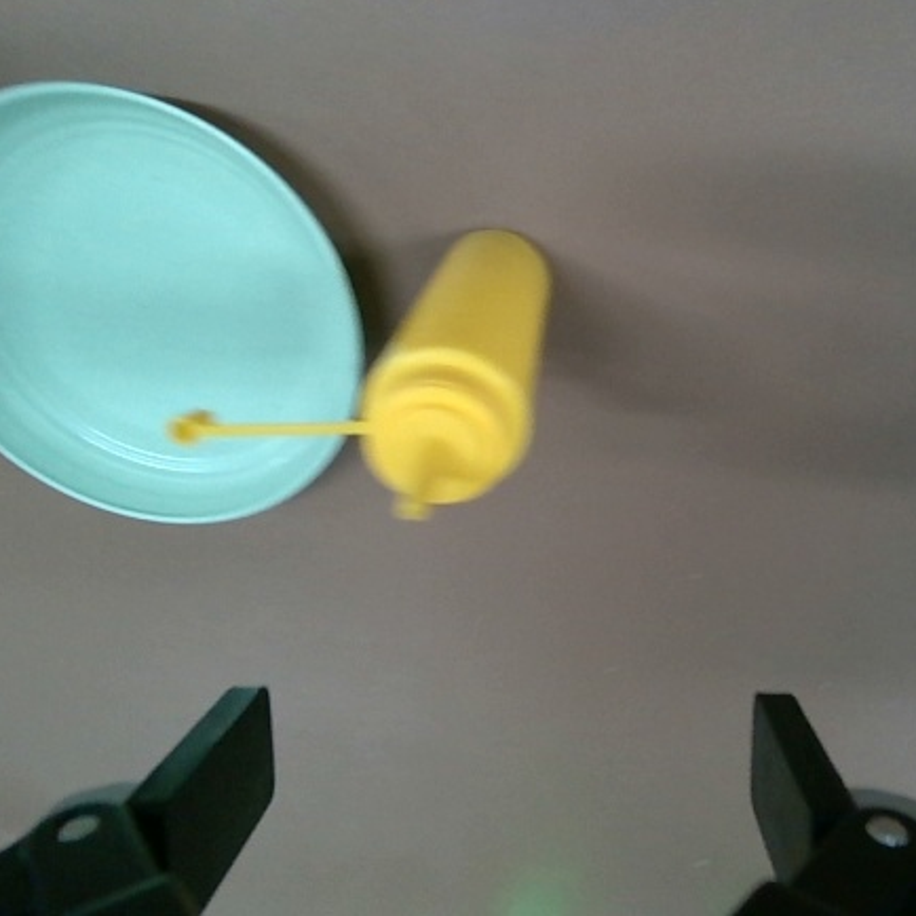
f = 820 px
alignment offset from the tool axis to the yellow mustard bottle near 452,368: 2.3 cm to the left, then 6.4 cm up
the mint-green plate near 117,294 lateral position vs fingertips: 19.4 cm to the left
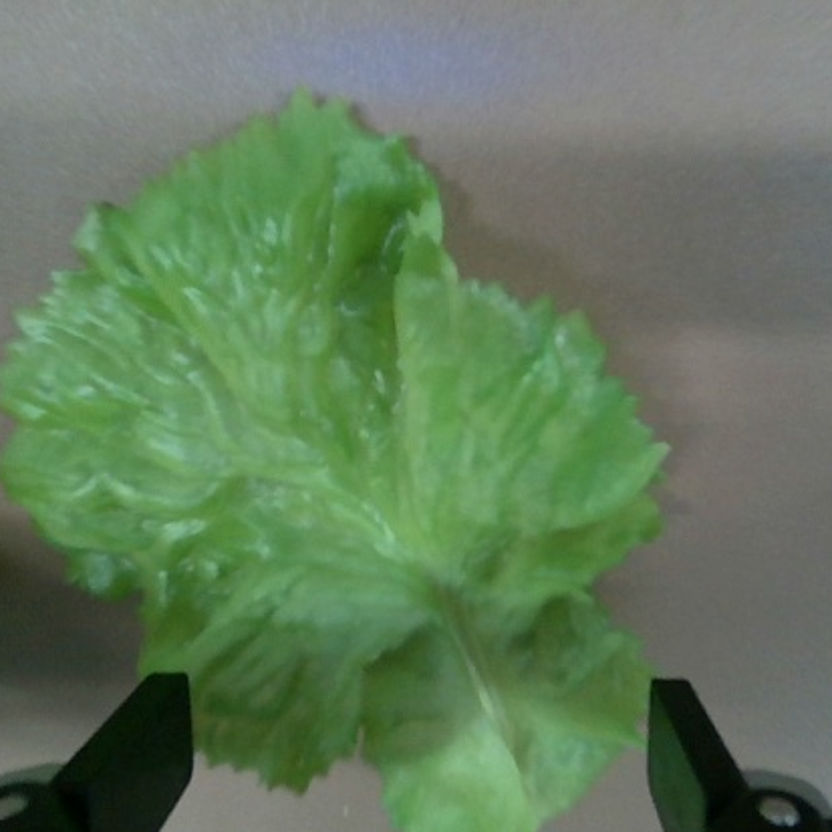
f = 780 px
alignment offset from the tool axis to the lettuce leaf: 1.6 cm to the left, then 4.9 cm up
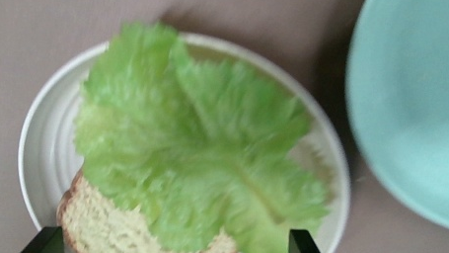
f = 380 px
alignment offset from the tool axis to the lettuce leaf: 0.6 cm to the right, then 3.1 cm up
